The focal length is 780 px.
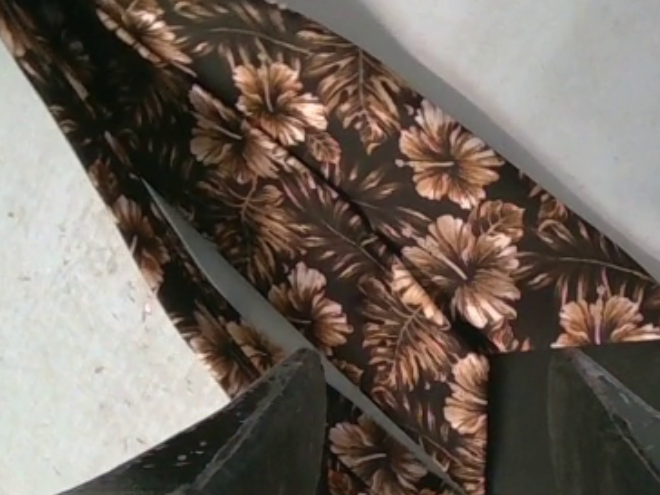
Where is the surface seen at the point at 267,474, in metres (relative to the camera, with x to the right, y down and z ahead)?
(-0.008, 0.029, 0.101)

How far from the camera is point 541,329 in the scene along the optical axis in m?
0.18

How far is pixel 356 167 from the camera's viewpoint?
194 millimetres

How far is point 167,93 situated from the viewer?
0.21 metres

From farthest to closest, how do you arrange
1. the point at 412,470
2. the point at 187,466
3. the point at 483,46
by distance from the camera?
the point at 412,470
the point at 483,46
the point at 187,466

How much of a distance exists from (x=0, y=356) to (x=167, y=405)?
2.43 inches

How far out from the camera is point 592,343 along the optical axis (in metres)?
0.18

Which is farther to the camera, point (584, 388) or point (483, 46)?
point (483, 46)

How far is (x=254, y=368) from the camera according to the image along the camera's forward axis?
21.8cm

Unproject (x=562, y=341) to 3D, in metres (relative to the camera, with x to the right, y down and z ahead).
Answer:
(0.056, 0.023, 0.181)

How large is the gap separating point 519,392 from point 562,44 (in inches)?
3.33

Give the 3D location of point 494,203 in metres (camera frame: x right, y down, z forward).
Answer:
(0.039, -0.010, 0.182)

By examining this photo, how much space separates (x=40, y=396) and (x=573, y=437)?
0.20 m

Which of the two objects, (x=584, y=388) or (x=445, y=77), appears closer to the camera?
(x=584, y=388)

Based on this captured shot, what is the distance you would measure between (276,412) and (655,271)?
0.353 feet

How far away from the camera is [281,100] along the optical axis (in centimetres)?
19.2

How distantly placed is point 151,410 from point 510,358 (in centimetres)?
11.7

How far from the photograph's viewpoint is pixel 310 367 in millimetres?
133

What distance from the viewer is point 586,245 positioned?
0.18 m

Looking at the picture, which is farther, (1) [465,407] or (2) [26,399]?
(2) [26,399]

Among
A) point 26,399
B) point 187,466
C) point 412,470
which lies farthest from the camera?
point 26,399

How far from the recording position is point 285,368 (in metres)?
0.13

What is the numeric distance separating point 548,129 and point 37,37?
12.9cm
